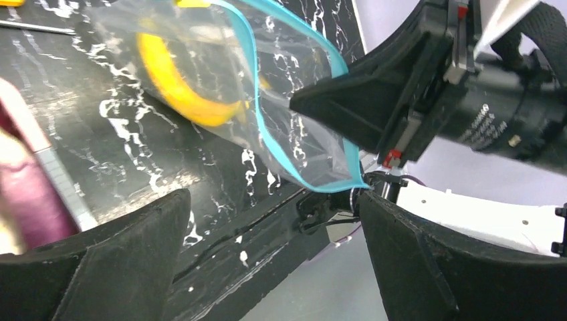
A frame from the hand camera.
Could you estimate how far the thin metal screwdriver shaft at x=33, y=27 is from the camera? 29.1 centimetres.
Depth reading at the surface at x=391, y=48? 17.4 centimetres.
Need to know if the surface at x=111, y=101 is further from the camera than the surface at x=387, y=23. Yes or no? No.
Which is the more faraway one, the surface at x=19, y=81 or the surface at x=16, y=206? The surface at x=19, y=81.
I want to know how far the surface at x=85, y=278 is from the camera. 7.0 centimetres.
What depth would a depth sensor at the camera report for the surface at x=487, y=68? 15.7 centimetres.
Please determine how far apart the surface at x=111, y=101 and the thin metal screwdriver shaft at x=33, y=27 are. 9.7 centimetres.
